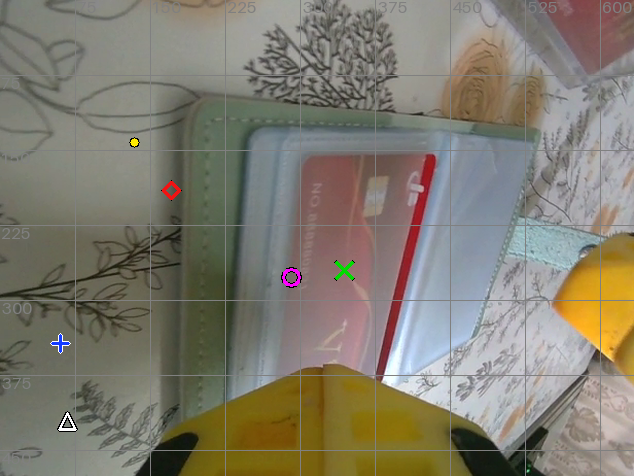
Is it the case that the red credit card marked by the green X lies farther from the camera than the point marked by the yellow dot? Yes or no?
Yes.
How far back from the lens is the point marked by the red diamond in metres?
It's 0.078 m away.
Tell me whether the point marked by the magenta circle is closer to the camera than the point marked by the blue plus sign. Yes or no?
No.
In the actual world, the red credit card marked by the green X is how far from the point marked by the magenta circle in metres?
It comes to 0.018 m.
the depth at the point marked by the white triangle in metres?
Somewhere near 0.081 m.
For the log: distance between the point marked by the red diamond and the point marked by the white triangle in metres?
Roughly 0.052 m.
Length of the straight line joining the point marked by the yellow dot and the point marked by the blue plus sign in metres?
~0.040 m
